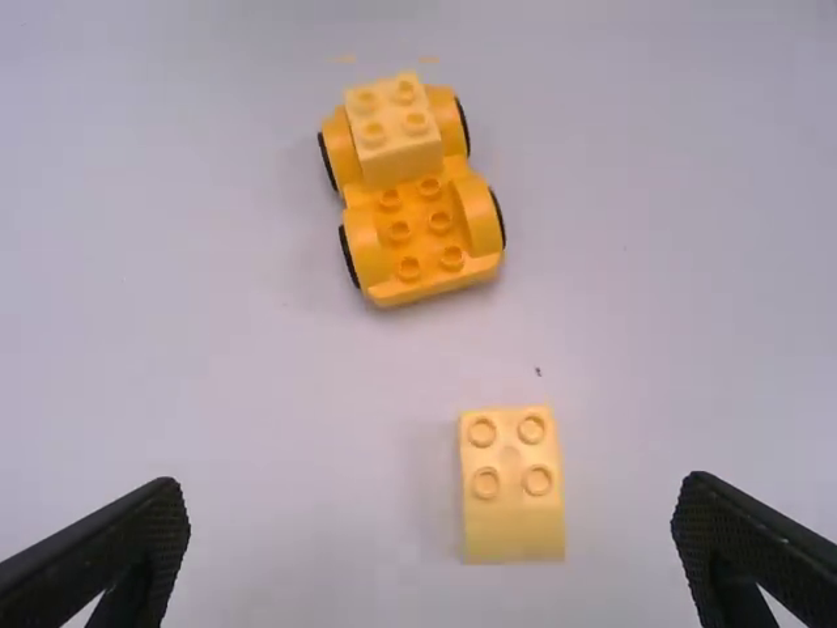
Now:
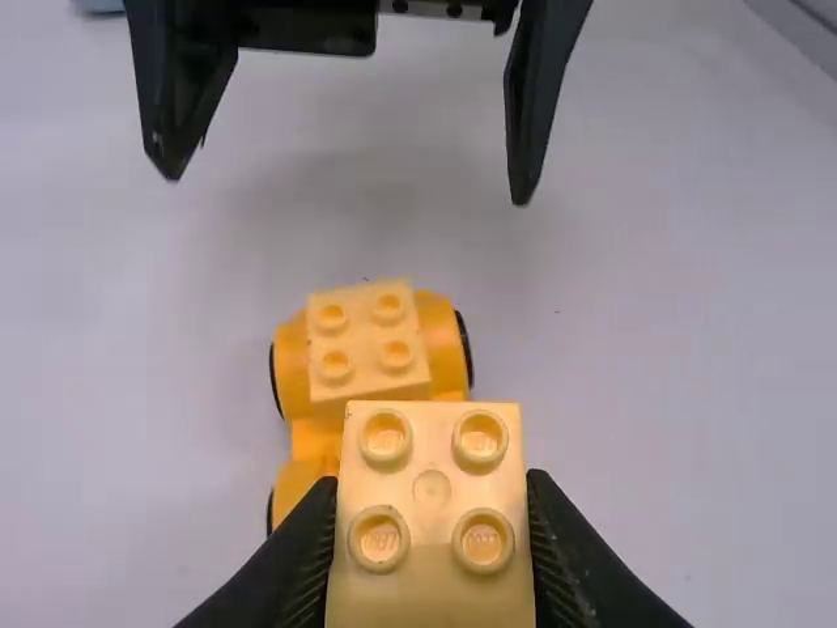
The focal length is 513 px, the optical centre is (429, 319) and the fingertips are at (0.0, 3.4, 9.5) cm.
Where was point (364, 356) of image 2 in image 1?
[393, 125]
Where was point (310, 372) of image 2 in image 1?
[355, 141]
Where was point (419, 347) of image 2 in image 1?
[430, 118]
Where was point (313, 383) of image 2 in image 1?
[359, 149]
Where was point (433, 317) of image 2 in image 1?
[439, 101]
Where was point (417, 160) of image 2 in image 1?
out of view
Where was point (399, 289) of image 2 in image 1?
[411, 77]
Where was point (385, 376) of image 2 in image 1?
[409, 137]
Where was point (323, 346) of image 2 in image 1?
[362, 121]
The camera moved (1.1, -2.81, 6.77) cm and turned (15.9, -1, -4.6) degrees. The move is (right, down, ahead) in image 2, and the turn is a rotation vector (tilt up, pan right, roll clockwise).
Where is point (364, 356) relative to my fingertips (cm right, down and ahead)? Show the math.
In image 1: (393, 125)
Lens distortion: small
Without the rotation = (393, 125) rotated by (-15.9, 1, 4.6) degrees = (413, 274)
Shift in y = 274 - 356 = -82 px
Pixels from centre = 274 - 319 = -45 px
Depth = (focal length * move down - pixels from centre * move ahead) / shift = (513 * (-2.81) - (-45) * 6.77) / (-82) = (-1441.53 - (-304.65)) / (-82) = -1136.88 / (-82) = 13.9 cm
Right of the camera = (x - centre x) * depth / focal length = (364 - 429) * 13.9 / 513 = -1.8 cm
Down from the camera = (y - centre y) * depth / focal length = (356 - 319) * 13.9 / 513 = 1.0 cm
Offset = (right, down, depth) - fingertips = (-1.8, 1.0, 13.9) - (0.0, 3.4, 9.5) = (-1.8, -2.4, 4.4) cm
Would the fingertips close on that exact spot? no
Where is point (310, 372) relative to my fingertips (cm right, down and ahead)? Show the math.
In image 1: (355, 141)
Lens distortion: small
Without the rotation = (355, 141) rotated by (-15.9, 1, 4.6) degrees = (376, 285)
Shift in y = 285 - 372 = -87 px
Pixels from centre = 285 - 319 = -34 px
Depth = (focal length * move down - pixels from centre * move ahead) / shift = (513 * (-2.81) - (-34) * 6.77) / (-87) = (-1441.53 - (-230.18)) / (-87) = -1211.35 / (-87) = 13.9 cm
Right of the camera = (x - centre x) * depth / focal length = (310 - 429) * 13.9 / 513 = -3.2 cm
Down from the camera = (y - centre y) * depth / focal length = (372 - 319) * 13.9 / 513 = 1.4 cm
Offset = (right, down, depth) - fingertips = (-3.2, 1.4, 13.9) - (0.0, 3.4, 9.5) = (-3.2, -2.0, 4.4) cm
Would the fingertips close on that exact spot? no
